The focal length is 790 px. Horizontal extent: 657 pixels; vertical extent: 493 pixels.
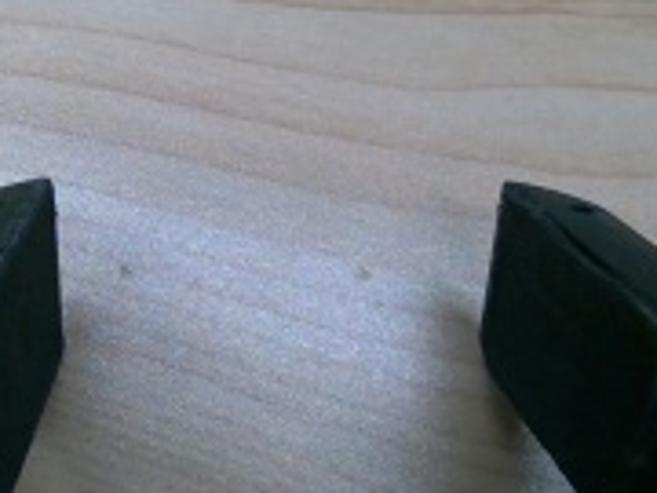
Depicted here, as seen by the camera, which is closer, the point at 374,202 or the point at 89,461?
the point at 89,461

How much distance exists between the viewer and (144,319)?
0.11 metres

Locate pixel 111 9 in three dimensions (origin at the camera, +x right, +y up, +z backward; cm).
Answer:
(-3.7, 4.1, -13.0)

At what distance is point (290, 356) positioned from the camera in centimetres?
10.7

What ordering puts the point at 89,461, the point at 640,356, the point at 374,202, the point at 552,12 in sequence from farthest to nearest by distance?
the point at 552,12, the point at 374,202, the point at 89,461, the point at 640,356

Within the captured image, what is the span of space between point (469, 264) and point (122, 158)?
5.3cm

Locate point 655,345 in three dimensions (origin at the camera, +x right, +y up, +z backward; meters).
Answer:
(0.027, -0.008, -0.071)

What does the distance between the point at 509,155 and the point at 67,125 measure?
6.8cm

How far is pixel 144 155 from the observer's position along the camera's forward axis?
118 millimetres

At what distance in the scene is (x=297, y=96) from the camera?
4.99 inches

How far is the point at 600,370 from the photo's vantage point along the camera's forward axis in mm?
77

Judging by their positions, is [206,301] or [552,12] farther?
[552,12]

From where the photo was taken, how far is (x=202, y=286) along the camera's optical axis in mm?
110

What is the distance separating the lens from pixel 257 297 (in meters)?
0.11

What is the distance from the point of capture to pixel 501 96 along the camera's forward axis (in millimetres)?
132

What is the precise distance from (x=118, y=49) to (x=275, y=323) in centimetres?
5.4

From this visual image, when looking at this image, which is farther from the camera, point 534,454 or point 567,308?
point 534,454

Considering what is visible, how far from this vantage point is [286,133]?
123 millimetres

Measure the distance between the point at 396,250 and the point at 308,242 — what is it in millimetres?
13

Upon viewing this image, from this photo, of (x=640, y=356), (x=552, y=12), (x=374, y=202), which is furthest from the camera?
(x=552, y=12)

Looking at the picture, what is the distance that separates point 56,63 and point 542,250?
0.268 feet

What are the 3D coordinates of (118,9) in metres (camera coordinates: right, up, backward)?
(-0.036, 0.041, -0.130)

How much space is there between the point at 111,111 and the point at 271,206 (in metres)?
0.03
